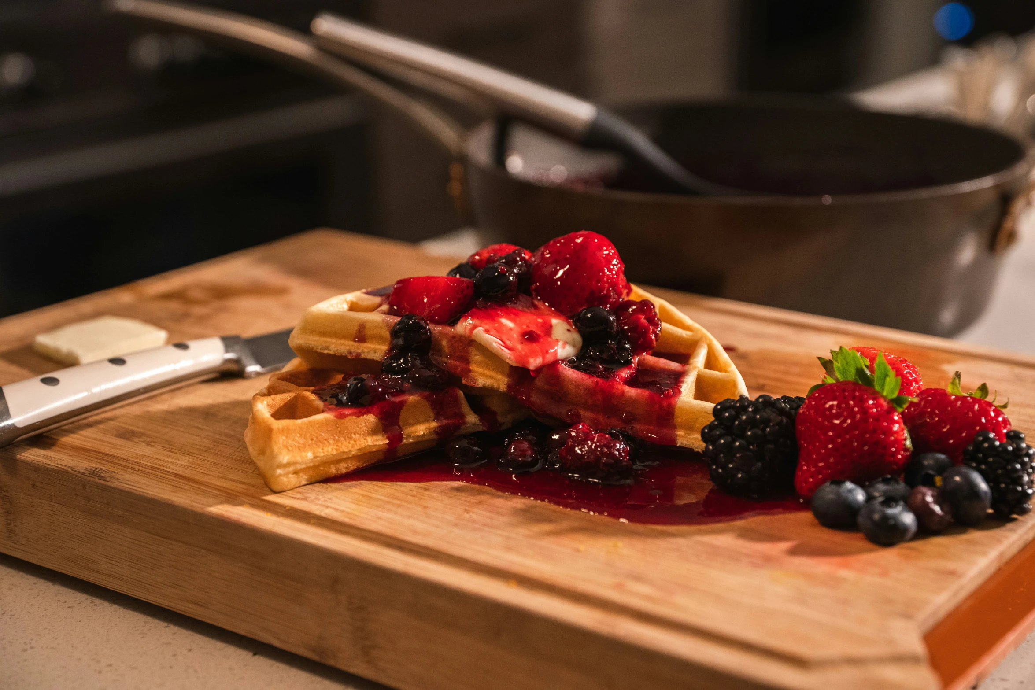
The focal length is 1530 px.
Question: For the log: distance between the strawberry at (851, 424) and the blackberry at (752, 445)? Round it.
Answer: Just about 3 centimeters.

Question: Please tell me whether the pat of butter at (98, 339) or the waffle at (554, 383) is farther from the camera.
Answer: The pat of butter is further away.

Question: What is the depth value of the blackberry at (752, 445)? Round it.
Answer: Somewhere near 44 centimeters.

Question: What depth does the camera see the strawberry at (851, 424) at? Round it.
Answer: Roughly 43 centimeters from the viewpoint.

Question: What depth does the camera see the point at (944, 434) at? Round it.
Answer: Estimated at 44 centimeters.

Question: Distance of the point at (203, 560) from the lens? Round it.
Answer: 44 centimeters or so.

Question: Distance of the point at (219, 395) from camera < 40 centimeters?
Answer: nope

